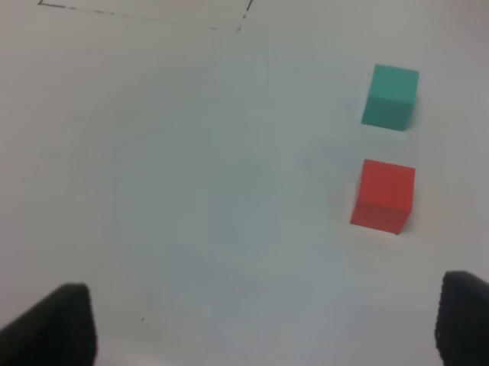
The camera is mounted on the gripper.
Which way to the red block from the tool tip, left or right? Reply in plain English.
Right, as far as I can tell.

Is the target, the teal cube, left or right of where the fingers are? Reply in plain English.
Confirmed: right.

